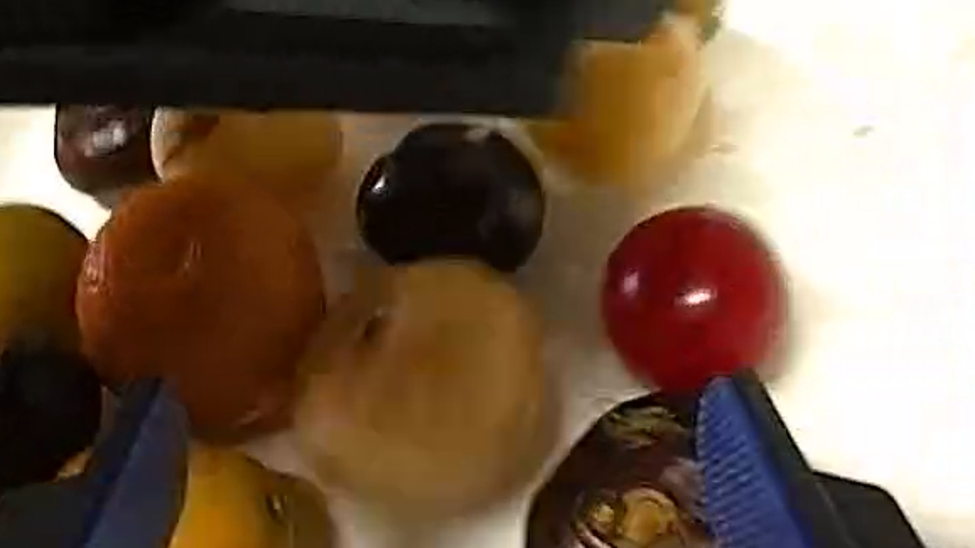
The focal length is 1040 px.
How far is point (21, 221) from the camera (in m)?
0.19
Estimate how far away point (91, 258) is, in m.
0.18
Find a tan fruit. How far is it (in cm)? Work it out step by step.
Position in the image: (429, 407)
Opposite edges: (423, 262), (423, 511)
Size in the image = 511 - 262 = 249 px
Physical size: about 4.0 cm
Distance from the camera = focal length * physical size / size in the image = 1040 * 4.0 / 249 = 16.7 cm
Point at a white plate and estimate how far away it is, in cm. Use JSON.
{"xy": [898, 125], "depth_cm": 19.2}
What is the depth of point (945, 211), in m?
0.17
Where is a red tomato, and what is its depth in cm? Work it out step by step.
Position in the image: (692, 285)
Opposite edges: (606, 325), (778, 268)
Size in the image = sqrt((778 - 606)^2 + (325 - 268)^2) = 181 px
Physical size: about 2.9 cm
Distance from the camera = focal length * physical size / size in the image = 1040 * 2.9 / 181 = 16.7 cm
